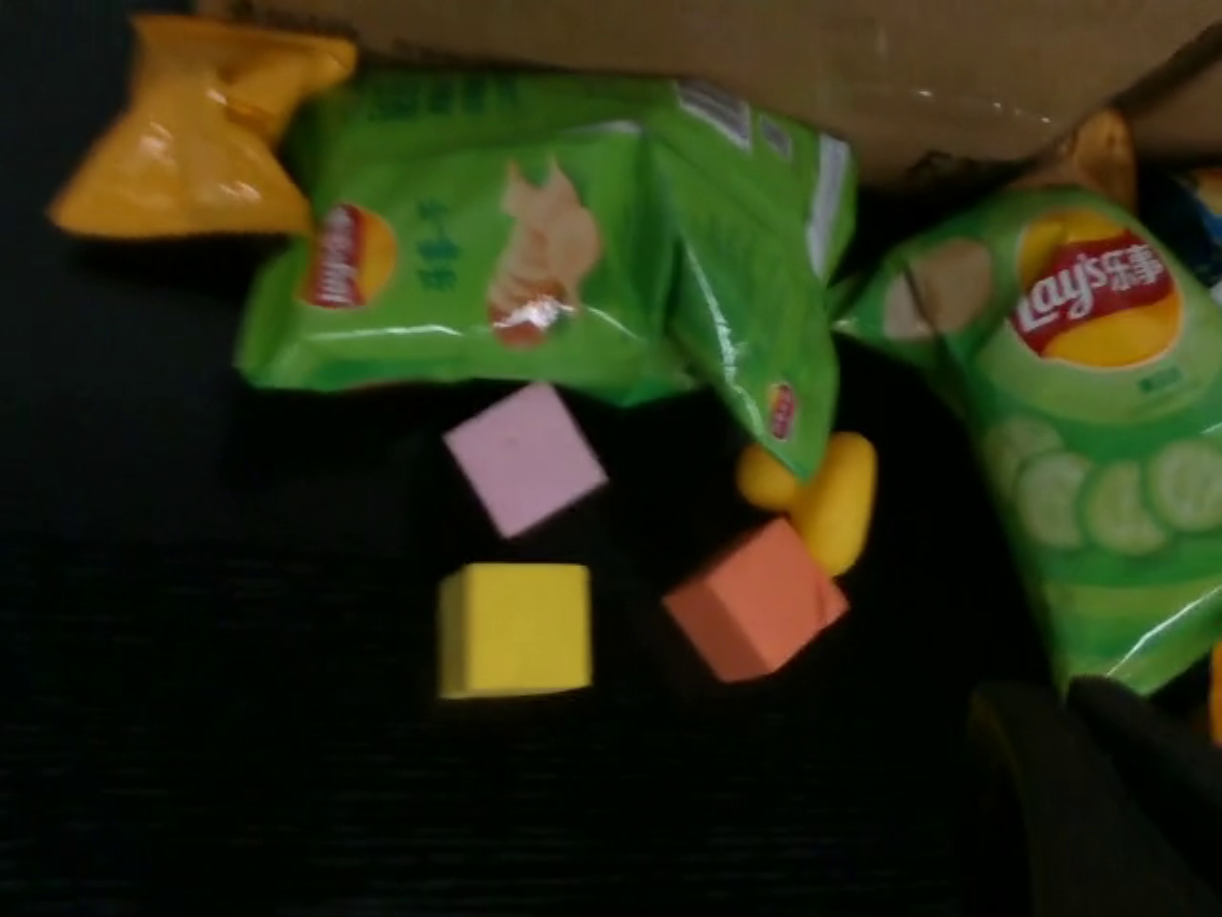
the pink cube located at (527, 463) distance from the green chip bag located at (621, 239): 3.0 inches
the pink cube located at (527, 463) width estimate: 1.5 inches
